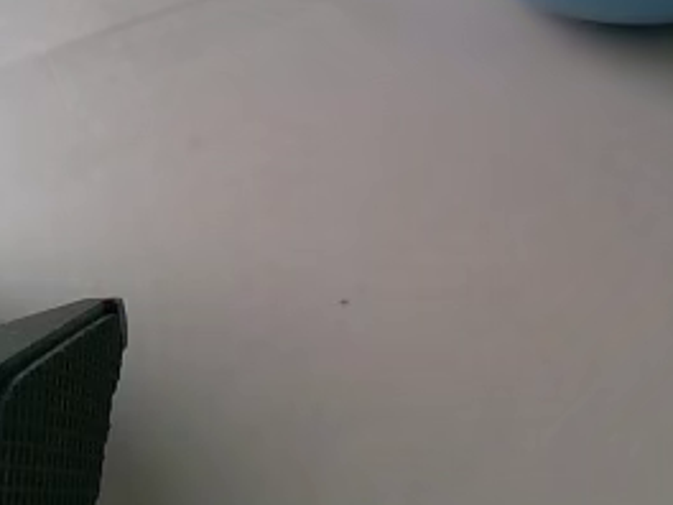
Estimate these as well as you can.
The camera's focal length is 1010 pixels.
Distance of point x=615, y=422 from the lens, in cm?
Around 20.5 cm

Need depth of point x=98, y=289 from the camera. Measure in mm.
Around 253 mm

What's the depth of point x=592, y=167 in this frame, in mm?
Around 271 mm

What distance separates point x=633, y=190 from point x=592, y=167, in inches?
Around 0.6 in

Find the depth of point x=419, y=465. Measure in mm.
Around 201 mm

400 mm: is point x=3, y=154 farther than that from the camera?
No

